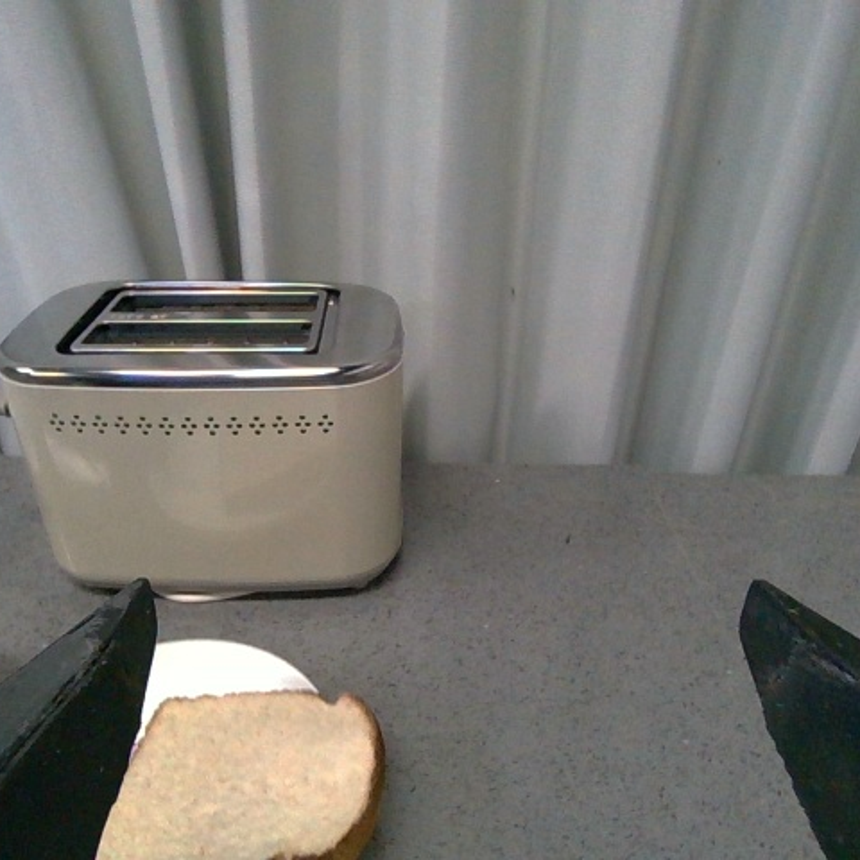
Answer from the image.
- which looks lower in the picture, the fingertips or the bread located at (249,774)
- the bread located at (249,774)
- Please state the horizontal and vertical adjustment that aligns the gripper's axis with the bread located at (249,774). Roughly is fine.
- 0.07 m to the left; 0.26 m down
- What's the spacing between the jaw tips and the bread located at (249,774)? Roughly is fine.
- 0.31 m
